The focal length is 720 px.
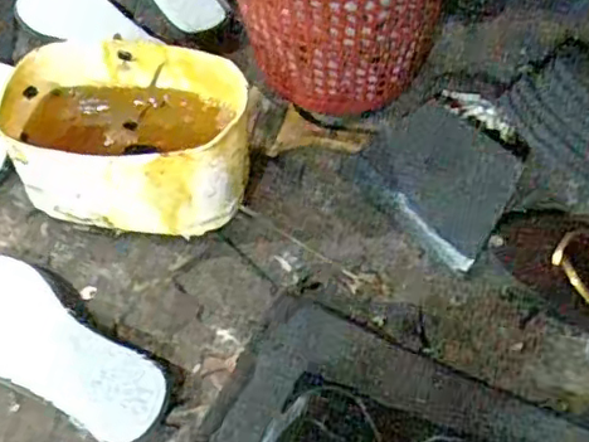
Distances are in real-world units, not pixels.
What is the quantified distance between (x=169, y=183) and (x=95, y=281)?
126 mm

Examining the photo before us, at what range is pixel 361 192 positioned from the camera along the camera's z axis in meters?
0.673

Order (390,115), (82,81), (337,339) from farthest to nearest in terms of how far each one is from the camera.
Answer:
1. (390,115)
2. (82,81)
3. (337,339)

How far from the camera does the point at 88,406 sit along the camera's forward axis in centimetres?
56.2

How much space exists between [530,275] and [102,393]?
14.30 inches

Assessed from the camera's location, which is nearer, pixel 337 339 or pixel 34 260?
pixel 337 339

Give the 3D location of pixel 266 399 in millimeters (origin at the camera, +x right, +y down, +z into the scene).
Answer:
(-21, 130, 548)

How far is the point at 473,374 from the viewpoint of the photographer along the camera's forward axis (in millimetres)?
593

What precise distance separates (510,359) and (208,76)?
344mm

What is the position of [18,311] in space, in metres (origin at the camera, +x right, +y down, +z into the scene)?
(-0.224, 0.072, 0.595)

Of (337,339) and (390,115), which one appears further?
(390,115)

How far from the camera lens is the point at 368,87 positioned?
697 millimetres

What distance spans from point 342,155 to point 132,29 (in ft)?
0.934

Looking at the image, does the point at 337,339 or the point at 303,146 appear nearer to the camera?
the point at 337,339

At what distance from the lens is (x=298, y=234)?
26.04 inches

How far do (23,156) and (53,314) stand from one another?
129 millimetres

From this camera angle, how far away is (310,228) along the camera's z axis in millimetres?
666

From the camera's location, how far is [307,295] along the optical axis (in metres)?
0.619

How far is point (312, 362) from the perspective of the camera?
55.9 cm

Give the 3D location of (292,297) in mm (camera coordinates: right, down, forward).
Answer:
(-2, 63, 613)

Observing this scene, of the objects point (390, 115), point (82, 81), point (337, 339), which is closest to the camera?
point (337, 339)

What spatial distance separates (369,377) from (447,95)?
11.79 inches

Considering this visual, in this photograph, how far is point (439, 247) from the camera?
639 mm
